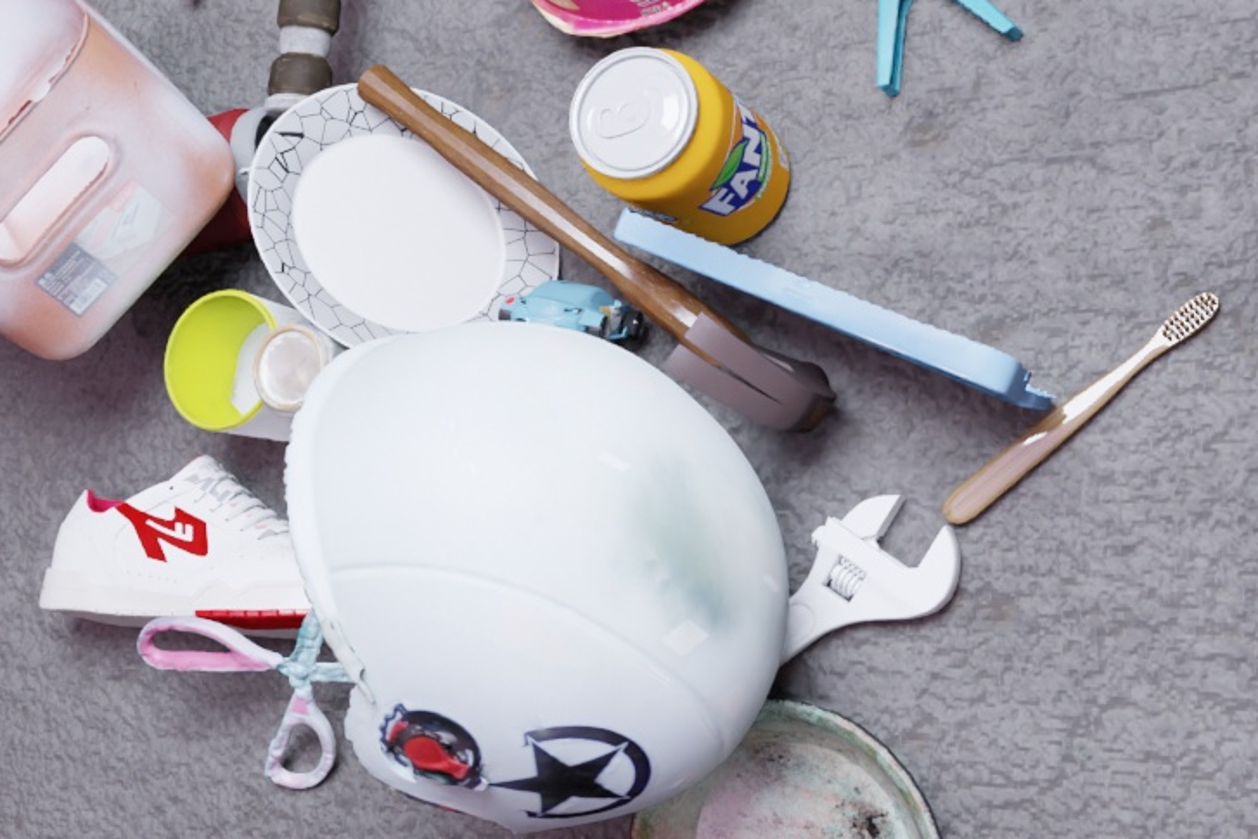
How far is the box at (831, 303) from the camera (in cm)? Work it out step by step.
Opposite edges: (617, 217), (1050, 397)
Actual span across the line of sight ≈ 23.4 cm
Span in the image = √((1050 − 617)² + (397 − 217)²) = 469 px
Focal length ≈ 1590 px
Depth = focal length × actual span / span in the image = 1590 × 23.4 / 469 = 79.3 cm
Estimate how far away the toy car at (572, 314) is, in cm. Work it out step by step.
Opposite edges: (506, 301), (646, 330)
Actual span across the line of sight ≈ 7.8 cm
Span in the image = √((646 − 506)² + (330 − 301)²) = 143 px
Depth = focal length × actual span / span in the image = 1590 × 7.8 / 143 = 86.7 cm
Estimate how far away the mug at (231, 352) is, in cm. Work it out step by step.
Opposite edges: (240, 289), (216, 433)
Actual span across the line of sight ≈ 8.9 cm
Span in the image = √((240 − 216)² + (433 − 289)²) = 146 px
Depth = focal length × actual span / span in the image = 1590 × 8.9 / 146 = 96.9 cm
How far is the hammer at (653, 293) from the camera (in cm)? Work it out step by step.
Opposite edges: (357, 91), (825, 417)
Actual span across the line of sight ≈ 31.0 cm
Span in the image = √((825 − 357)² + (417 − 91)²) = 570 px
Depth = focal length × actual span / span in the image = 1590 × 31.0 / 570 = 86.5 cm
